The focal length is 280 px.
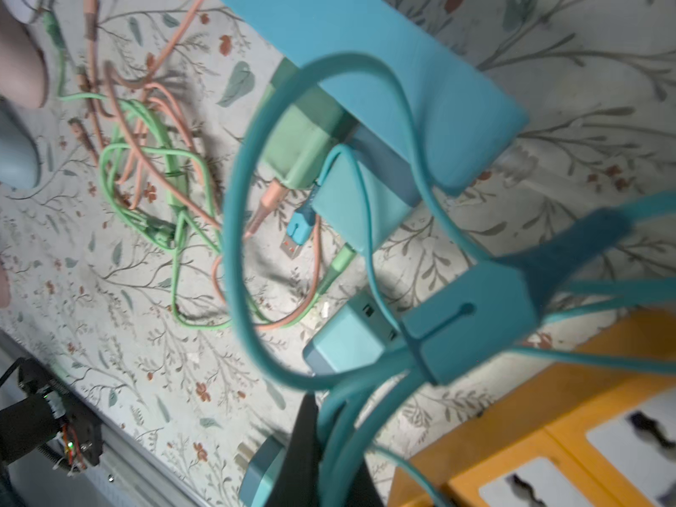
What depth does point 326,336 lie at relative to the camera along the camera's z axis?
154mm

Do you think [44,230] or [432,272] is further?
[44,230]

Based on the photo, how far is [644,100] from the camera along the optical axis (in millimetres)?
108

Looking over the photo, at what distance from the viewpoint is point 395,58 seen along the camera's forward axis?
0.092 m

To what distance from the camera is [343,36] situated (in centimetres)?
9.7

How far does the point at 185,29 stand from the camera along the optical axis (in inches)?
7.47

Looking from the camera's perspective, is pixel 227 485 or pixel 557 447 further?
pixel 227 485

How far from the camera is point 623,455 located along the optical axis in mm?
104

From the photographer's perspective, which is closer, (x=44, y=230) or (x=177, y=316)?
(x=177, y=316)

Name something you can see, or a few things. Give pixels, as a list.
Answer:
- raised teal cable (238, 227)

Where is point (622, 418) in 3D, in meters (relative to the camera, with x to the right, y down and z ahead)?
(0.097, 0.053, 0.102)

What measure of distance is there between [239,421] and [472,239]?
22.3 centimetres

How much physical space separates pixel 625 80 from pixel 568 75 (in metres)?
0.018

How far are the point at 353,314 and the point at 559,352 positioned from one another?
0.090 m

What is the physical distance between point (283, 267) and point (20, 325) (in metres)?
0.518

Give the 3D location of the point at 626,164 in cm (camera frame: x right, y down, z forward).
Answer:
(11.0, -3.2, 11.2)

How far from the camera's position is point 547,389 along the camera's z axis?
126 mm

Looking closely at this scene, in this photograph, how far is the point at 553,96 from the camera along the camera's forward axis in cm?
11.8
